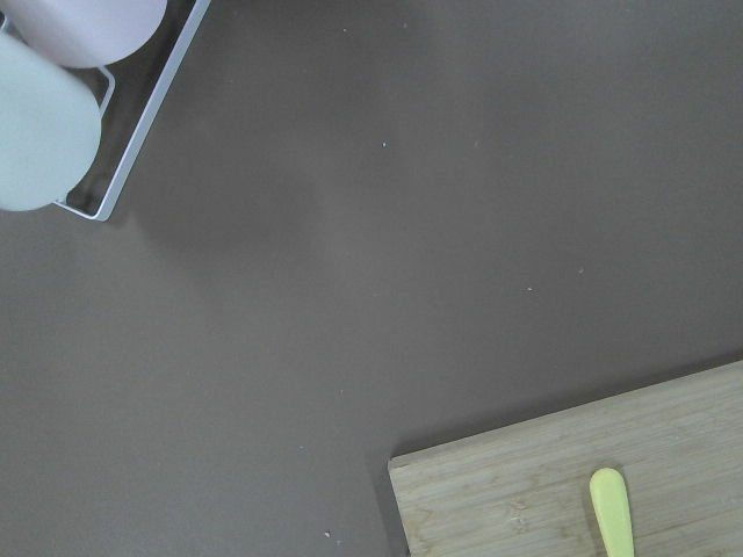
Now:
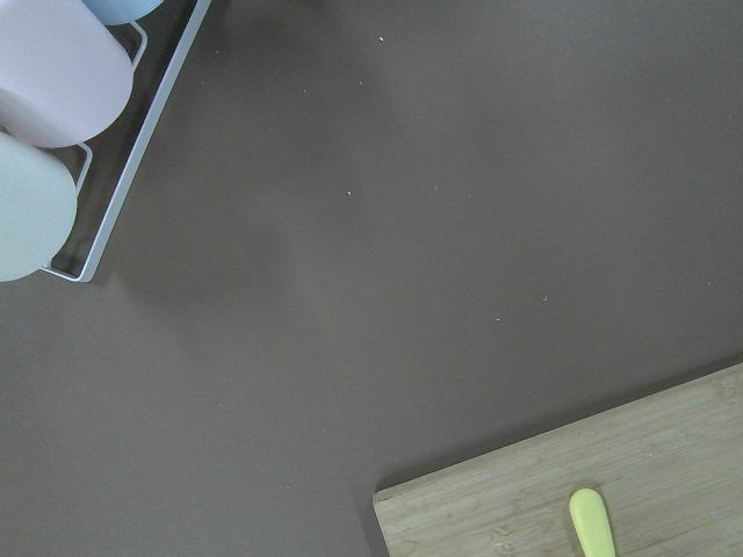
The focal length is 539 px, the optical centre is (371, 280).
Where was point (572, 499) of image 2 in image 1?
[593, 478]
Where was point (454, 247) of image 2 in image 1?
[491, 211]
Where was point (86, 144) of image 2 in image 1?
[107, 69]
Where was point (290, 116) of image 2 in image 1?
[328, 57]
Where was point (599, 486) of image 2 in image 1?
[621, 467]
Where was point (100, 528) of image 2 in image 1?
[106, 474]
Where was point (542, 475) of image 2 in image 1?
[565, 451]
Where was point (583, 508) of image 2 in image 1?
[603, 488]
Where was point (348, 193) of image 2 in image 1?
[384, 145]
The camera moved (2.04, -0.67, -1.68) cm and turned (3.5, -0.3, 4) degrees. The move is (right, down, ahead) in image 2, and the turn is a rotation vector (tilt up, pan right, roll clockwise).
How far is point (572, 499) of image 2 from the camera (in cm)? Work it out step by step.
Match in image 1: (593, 478)
Lens distortion: small
Without the rotation = (593, 478) rotated by (-3.5, 0.3, -4) degrees = (616, 500)
Shift in x = 616 - 572 = 44 px
Pixels from centre = 616 - 371 = 245 px
Depth = (focal length * move right - pixels from centre * move ahead) / shift = (539 * 2.04 - 245 * (-1.68)) / 44 = (1099.56 - (-411.6)) / 44 = 1511.16 / 44 = 34.3 cm
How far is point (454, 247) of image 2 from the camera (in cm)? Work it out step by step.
Match in image 1: (491, 211)
Lens distortion: small
Without the rotation = (491, 211) rotated by (-3.5, 0.3, -4) degrees = (489, 236)
Shift in x = 489 - 454 = 35 px
Pixels from centre = 489 - 371 = 118 px
Depth = (focal length * move right - pixels from centre * move ahead) / shift = (539 * 2.04 - 118 * (-1.68)) / 35 = (1099.56 - (-198.24)) / 35 = 1297.8 / 35 = 37.1 cm
